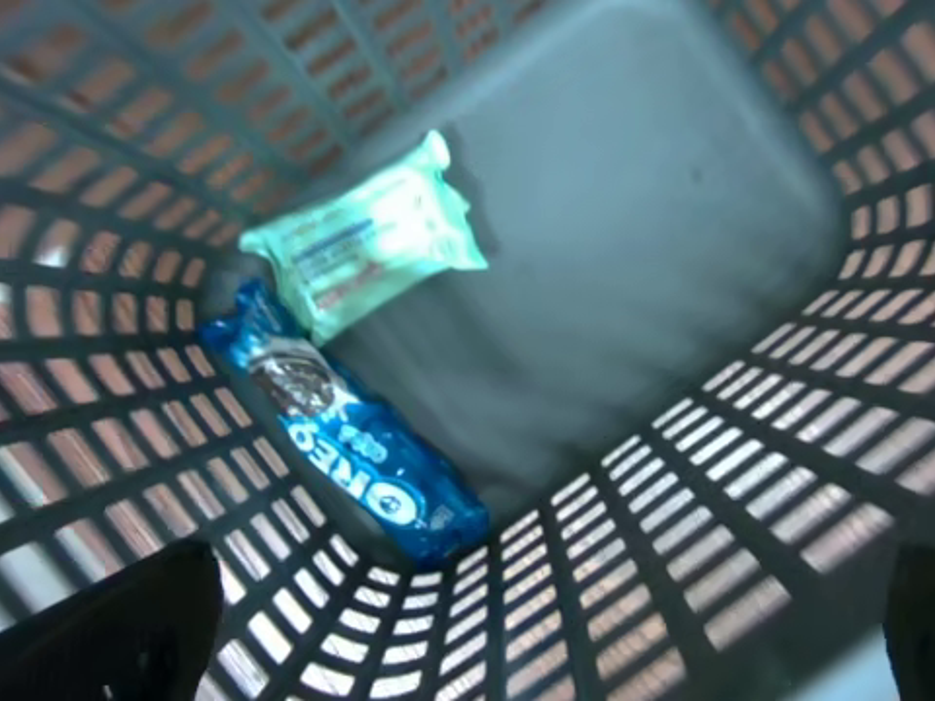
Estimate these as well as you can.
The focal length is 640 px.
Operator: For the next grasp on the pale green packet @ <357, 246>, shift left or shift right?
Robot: left
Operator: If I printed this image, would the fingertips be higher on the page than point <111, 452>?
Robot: no
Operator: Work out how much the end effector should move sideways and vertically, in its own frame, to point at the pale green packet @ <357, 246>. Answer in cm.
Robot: 10.2 cm to the left; 2.8 cm down
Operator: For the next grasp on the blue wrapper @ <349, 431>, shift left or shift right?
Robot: left
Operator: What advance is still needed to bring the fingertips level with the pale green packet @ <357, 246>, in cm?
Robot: approximately 26.6 cm
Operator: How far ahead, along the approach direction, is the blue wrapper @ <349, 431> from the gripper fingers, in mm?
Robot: approximately 227 mm
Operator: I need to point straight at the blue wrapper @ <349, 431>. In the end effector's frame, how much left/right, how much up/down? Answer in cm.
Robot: 10.9 cm to the left; 12.3 cm down
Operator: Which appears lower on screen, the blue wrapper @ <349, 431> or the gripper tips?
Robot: the gripper tips
